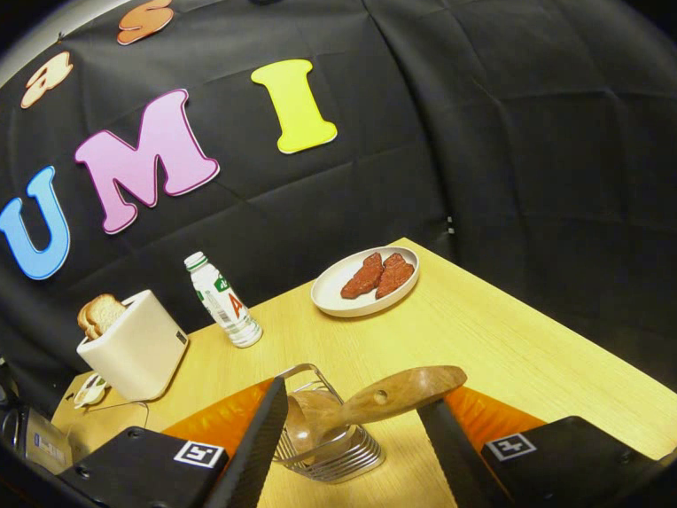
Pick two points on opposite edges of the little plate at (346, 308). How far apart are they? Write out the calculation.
Actual span: about 20.9 cm
Edge pixels: (315, 304), (418, 260)
Span in pixels = sqrt((418 - 315)^2 + (304 - 260)^2) = 112 px
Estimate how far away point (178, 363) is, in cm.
48.1
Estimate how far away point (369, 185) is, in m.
0.795
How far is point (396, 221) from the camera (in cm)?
85.2
